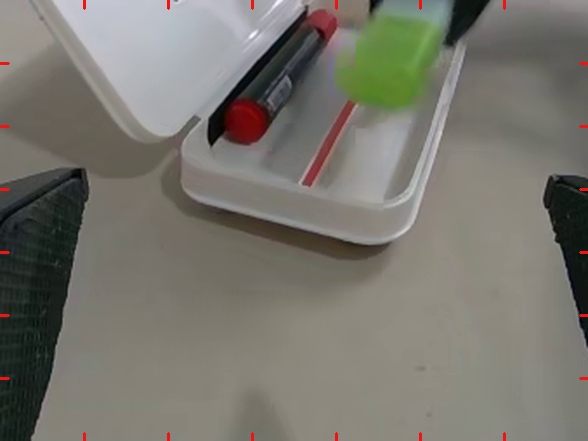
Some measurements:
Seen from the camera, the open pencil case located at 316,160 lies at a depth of 270 mm.
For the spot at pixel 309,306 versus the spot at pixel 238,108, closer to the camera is the spot at pixel 309,306.
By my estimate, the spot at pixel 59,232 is 93 mm from the camera.
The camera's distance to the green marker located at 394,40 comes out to 243 mm.
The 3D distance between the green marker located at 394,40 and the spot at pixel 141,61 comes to 96 mm.
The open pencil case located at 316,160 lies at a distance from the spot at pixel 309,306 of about 70 mm.
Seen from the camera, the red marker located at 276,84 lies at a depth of 279 mm.
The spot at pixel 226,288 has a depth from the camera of 224 mm.
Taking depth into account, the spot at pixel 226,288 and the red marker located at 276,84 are 97 mm apart.
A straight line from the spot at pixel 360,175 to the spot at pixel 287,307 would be 69 mm long.
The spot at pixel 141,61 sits 255 mm from the camera.
